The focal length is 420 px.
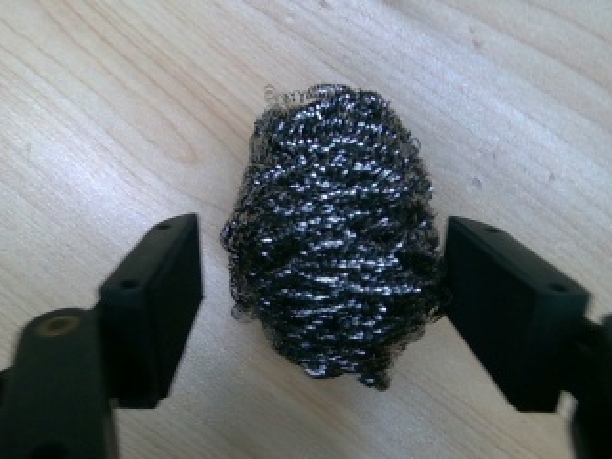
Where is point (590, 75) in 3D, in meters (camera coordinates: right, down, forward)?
(0.085, -0.046, 0.127)

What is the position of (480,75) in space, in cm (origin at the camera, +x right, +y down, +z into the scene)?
(5.2, -4.6, 12.7)

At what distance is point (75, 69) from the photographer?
12.6 cm

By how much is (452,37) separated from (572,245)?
2.90 inches

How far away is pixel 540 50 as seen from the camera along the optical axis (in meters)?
0.127

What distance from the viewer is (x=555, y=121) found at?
5.06 inches

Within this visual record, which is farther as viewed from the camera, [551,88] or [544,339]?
[551,88]

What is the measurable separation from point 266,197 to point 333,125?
0.063 feet

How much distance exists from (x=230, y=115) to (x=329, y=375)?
82 millimetres

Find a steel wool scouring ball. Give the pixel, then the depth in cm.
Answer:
(335, 230), 8.6 cm

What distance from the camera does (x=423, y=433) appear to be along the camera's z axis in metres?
0.136

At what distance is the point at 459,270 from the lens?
0.091m

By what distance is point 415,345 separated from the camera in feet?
0.438

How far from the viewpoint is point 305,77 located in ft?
0.416

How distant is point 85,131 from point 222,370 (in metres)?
0.088

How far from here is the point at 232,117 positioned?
5.03 inches

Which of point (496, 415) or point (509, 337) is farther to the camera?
point (496, 415)
